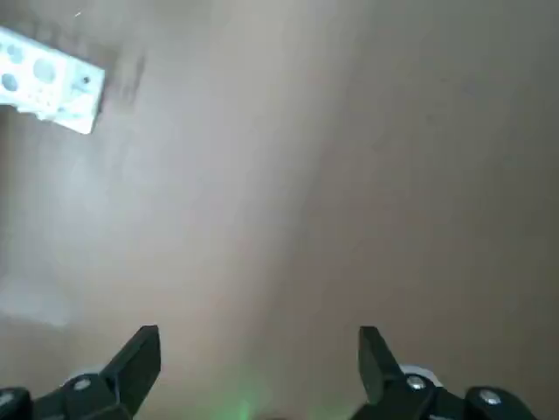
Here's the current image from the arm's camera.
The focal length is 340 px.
Input: Which of the spot at pixel column 111, row 297 or the spot at pixel column 293, row 109 is the shorter distance from the camera?
Output: The spot at pixel column 293, row 109.
Input: Work out how far the spot at pixel column 366, row 201 is from the camera's viewpoint. Report lengths in m.
Output: 0.544 m.
Input: Give me the depth of the spot at pixel column 141, row 318. Report lengths in m.
Output: 0.611 m.
Input: what is distance of the spot at pixel column 17, row 262 to the camera
Report lengths in m.
Output: 0.586 m.
Input: How far off is the spot at pixel column 514, row 310 from whoever took this picture, in m?
Output: 0.589 m.
Input: So how far away from us is the spot at pixel column 303, row 253 in this picture, in m?
Output: 0.570 m.
Input: How far off is the spot at pixel column 293, row 109 from the spot at pixel column 141, row 318, in m?
Output: 0.452 m.
